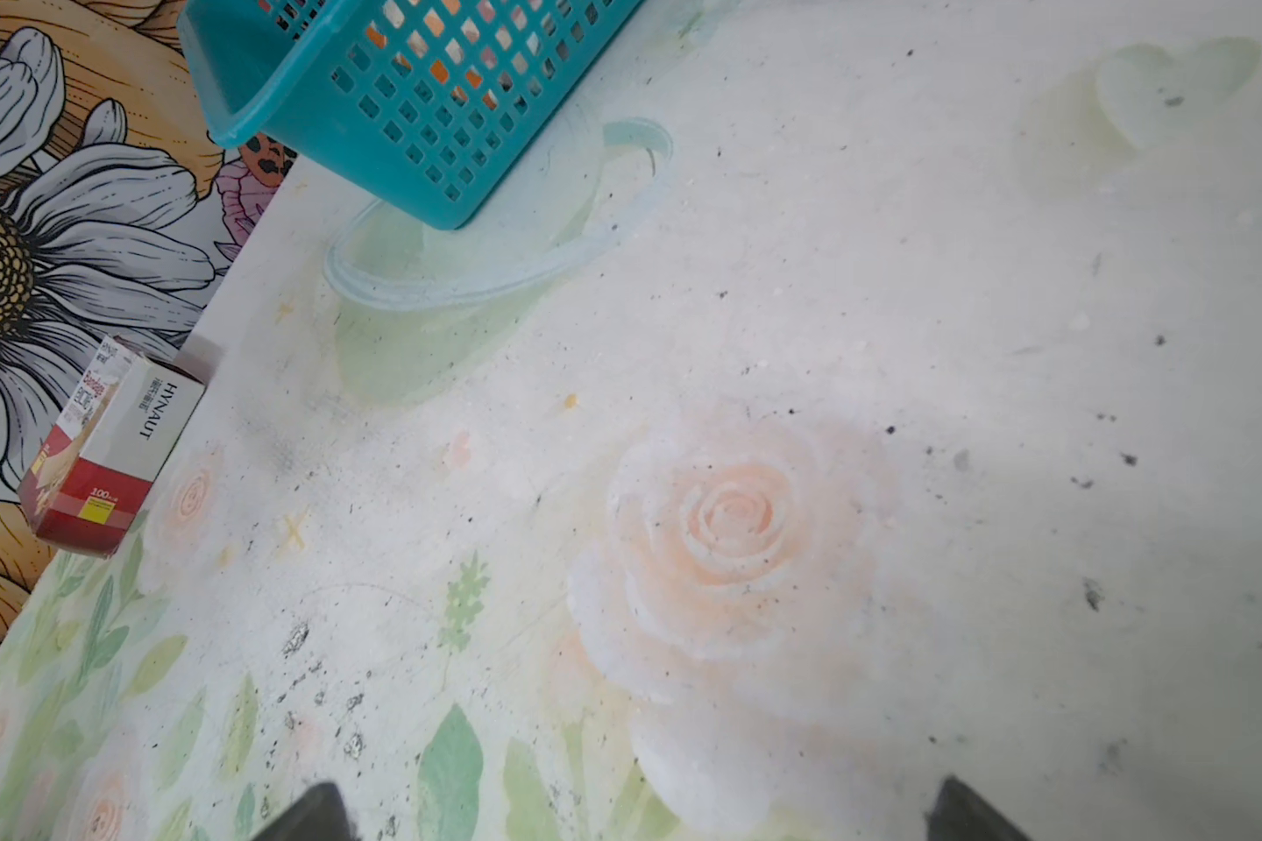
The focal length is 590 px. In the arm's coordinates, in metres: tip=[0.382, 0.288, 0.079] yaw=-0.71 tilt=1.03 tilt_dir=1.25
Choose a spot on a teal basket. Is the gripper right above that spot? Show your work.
Teal basket: at (404, 78)
Spot straight below the gripper: (772, 803)
Offset right in the picture ≈ -0.109 m
Offset up in the picture ≈ 0.259 m
Picture right, in the arm's axes = (cos(yaw), sin(yaw)) = (cos(-0.71), sin(-0.71)) = (0.758, -0.652)
Picture up, in the arm's axes = (-sin(yaw), cos(yaw)) = (0.652, 0.758)
Move = offset right × picture right + offset up × picture up = -0.109 × (0.758, -0.652) + 0.259 × (0.652, 0.758) = (0.086, 0.267) m
Target = tip + move = (0.382, 0.288) + (0.086, 0.267) = (0.468, 0.555) m
Length of the move = √(0.086² + 0.267²) = 0.281 m
Lined up (within 0.02 m)? 0.281 ≥ 0.02, so no
